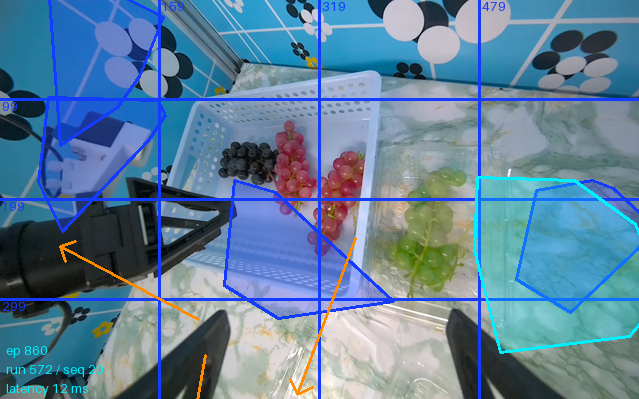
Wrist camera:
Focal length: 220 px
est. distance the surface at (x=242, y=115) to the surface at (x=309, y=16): 18.7 cm
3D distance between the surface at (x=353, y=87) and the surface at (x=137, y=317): 53.9 cm
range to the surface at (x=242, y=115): 40.8 cm
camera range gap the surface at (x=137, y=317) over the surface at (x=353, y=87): 11.5 cm
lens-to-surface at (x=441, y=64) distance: 33.5 cm
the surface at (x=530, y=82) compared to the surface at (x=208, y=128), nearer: the surface at (x=530, y=82)
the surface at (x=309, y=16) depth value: 35.3 cm
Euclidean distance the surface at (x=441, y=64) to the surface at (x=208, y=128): 40.3 cm
